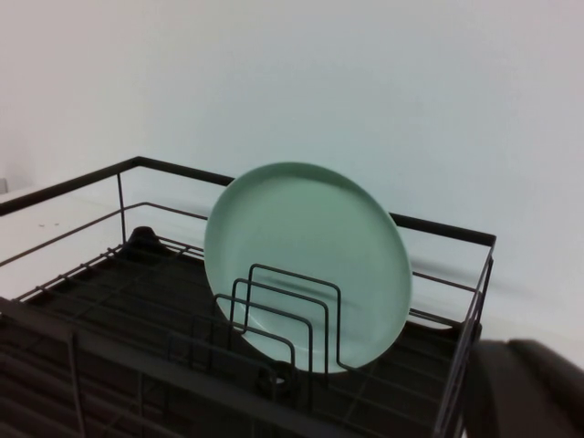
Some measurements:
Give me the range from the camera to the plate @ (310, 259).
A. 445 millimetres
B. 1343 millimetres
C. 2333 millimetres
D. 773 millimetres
A
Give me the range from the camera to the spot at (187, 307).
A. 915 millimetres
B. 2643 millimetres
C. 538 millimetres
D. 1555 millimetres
C
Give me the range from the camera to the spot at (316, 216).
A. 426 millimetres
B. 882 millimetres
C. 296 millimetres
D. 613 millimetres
A
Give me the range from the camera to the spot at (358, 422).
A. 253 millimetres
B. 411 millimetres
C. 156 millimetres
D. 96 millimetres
B
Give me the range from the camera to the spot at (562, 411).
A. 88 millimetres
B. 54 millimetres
A
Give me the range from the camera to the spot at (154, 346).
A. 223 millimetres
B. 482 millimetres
B
